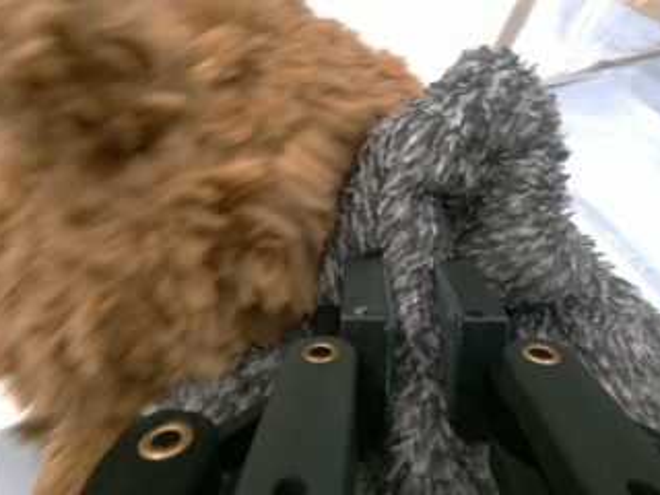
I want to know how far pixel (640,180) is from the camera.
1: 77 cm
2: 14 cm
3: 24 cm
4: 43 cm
3

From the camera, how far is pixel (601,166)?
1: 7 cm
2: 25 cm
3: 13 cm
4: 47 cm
2

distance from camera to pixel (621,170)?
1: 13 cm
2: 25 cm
2

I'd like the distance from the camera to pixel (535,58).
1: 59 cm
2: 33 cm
2

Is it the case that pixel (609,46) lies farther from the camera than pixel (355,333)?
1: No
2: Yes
2

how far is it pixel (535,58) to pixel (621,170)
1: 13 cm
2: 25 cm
1

